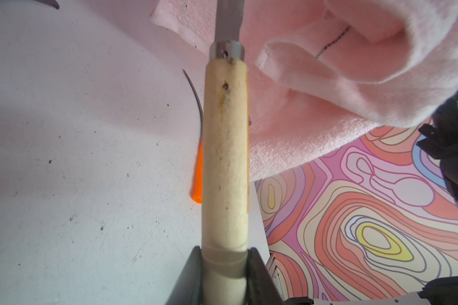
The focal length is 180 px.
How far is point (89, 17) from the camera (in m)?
0.243
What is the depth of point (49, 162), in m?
0.167
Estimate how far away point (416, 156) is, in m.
0.558
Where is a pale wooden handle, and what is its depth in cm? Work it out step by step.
Location: (225, 203)
Edges: (202, 188), (248, 188)
Apparent size = 248 − 202 = 46 px
Actual size ≈ 2.1 cm
Distance from the camera = focal length × actual size ÷ apparent size = 180 × 2.1 ÷ 46 = 8.2 cm
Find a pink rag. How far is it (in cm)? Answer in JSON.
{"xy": [354, 65], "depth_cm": 11.0}
